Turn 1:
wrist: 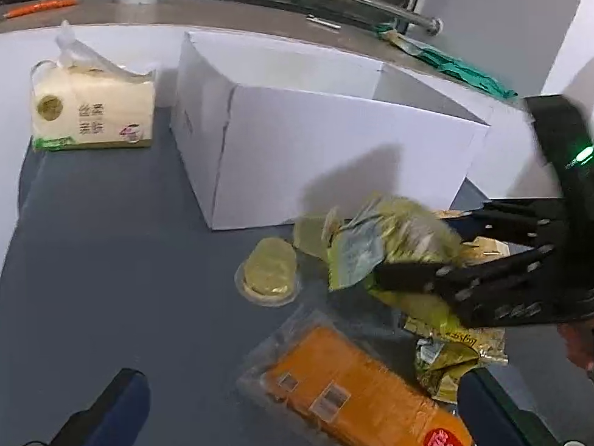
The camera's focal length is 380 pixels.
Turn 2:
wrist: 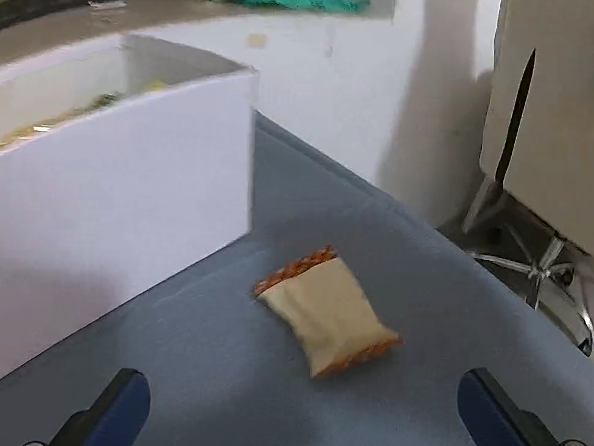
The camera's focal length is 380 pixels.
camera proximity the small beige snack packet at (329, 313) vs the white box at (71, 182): white box
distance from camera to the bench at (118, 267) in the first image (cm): 23
